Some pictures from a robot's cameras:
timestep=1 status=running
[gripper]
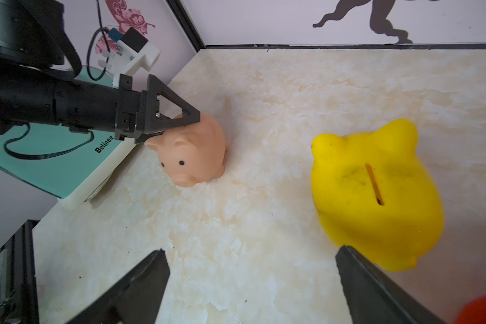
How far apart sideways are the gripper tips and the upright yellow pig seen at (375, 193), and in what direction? The side-to-side move that centers the gripper on the upright yellow pig seen at (375, 193) is 0.091 m right.
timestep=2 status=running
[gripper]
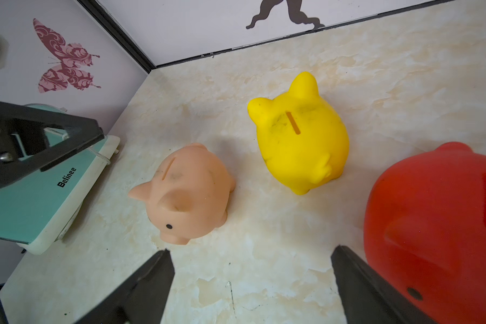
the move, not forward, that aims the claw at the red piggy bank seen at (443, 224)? To center the red piggy bank seen at (443, 224) on the tool axis, the gripper moves 0.110 m right and 0.008 m up.
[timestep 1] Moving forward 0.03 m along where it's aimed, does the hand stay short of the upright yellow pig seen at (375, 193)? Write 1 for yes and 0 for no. 1
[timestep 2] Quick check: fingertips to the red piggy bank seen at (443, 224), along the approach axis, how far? Moving straight along its axis, the tool tip reaches the level of the red piggy bank seen at (443, 224) after 0.016 m.
